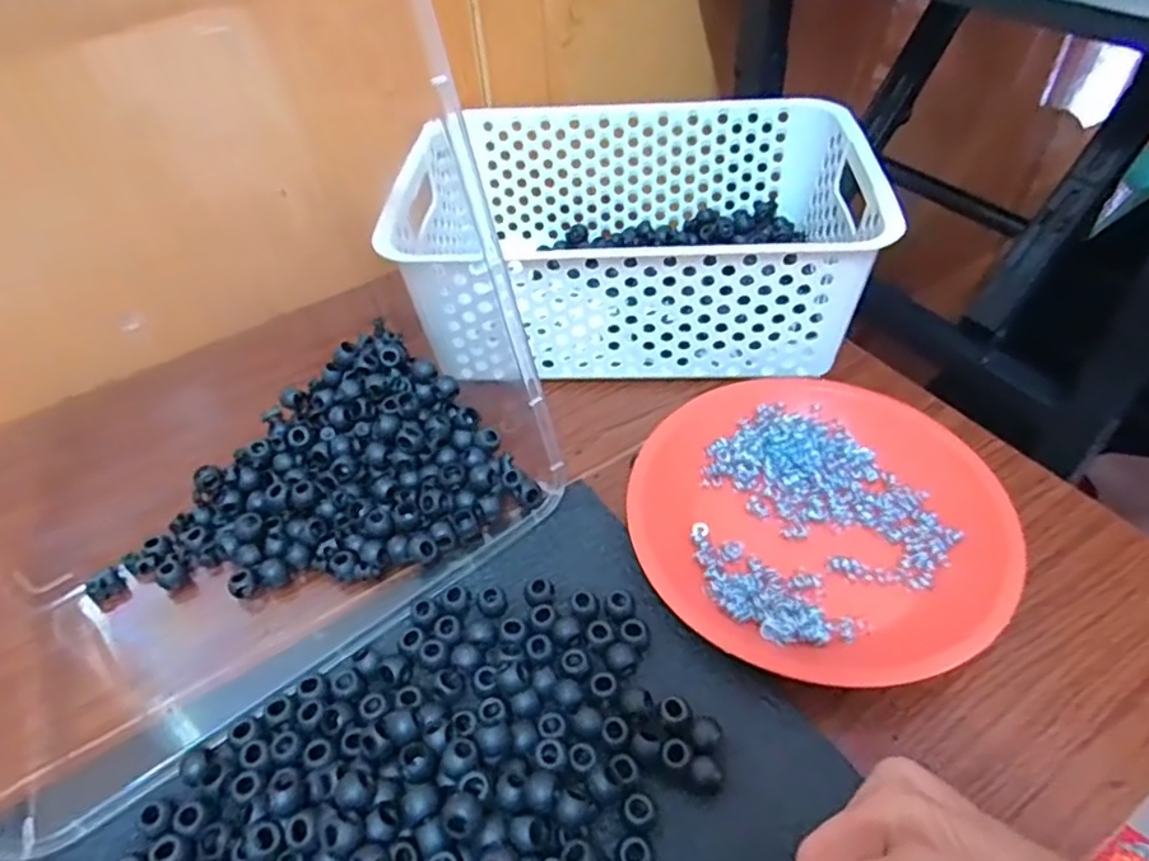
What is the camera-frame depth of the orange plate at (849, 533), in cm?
38.9
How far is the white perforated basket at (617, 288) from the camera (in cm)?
50.9
